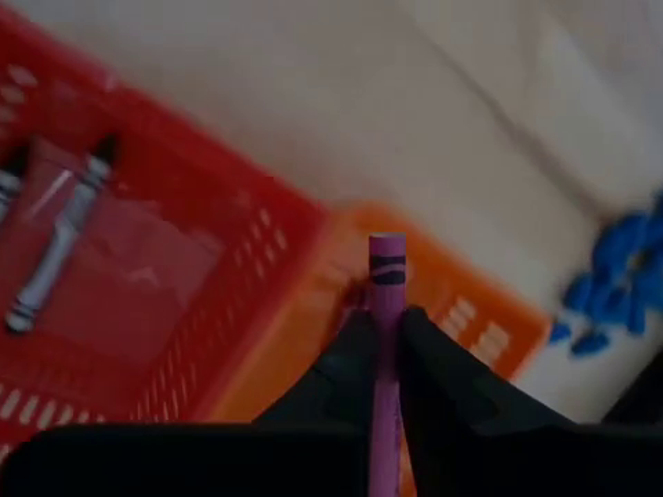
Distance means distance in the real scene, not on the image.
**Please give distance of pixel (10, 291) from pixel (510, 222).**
About 0.224 m

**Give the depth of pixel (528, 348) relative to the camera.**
About 0.192 m

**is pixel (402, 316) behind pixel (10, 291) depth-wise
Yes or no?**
No

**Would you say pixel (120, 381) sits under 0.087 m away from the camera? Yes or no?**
No

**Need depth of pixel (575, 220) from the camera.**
About 0.235 m

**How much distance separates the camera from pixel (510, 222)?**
About 0.225 m

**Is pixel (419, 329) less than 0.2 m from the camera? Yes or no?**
Yes

